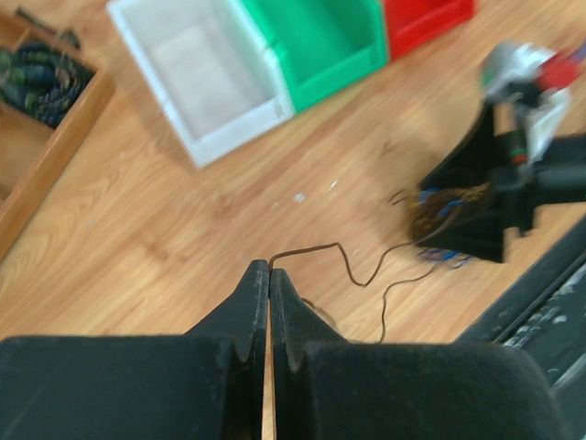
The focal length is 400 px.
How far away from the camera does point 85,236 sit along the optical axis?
0.42 metres

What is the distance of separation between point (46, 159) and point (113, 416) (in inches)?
17.10

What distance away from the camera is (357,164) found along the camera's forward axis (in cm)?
45.5

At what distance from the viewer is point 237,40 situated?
17.52 inches

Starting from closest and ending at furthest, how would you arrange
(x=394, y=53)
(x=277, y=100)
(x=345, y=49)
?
(x=277, y=100) → (x=394, y=53) → (x=345, y=49)

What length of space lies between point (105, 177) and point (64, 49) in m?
0.14

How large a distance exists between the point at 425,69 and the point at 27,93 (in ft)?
1.43

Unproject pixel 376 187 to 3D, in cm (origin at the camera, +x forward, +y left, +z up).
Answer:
(45.1, -9.3, 3.6)

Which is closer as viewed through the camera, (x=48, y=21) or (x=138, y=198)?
(x=138, y=198)

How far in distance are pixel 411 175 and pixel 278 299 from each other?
0.38m

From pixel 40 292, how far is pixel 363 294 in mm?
350

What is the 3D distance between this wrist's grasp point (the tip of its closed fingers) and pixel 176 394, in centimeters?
11.8

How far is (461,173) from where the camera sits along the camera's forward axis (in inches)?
15.90

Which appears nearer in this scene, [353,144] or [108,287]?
[108,287]

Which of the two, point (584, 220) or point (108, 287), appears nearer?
point (108, 287)

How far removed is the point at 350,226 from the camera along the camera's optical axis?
1.451ft

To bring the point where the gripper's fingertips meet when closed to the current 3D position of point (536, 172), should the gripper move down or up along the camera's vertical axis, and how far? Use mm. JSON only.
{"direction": "up", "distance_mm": 55}

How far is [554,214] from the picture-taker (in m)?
0.46

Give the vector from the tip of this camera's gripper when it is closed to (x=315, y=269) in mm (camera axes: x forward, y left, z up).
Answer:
(284, -33, -33)

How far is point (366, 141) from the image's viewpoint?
460mm

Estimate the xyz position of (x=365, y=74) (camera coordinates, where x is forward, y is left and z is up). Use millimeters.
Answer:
(446, -80, 162)

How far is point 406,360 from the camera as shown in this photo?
0.111 feet

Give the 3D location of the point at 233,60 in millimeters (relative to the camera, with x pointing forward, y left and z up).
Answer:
(467, 71, 190)

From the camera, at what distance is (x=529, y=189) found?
0.30 meters

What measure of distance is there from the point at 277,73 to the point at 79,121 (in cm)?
21.8

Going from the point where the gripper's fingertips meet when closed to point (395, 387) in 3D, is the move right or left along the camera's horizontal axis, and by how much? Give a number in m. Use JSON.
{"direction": "right", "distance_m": 0.017}

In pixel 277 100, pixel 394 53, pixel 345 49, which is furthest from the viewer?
pixel 345 49
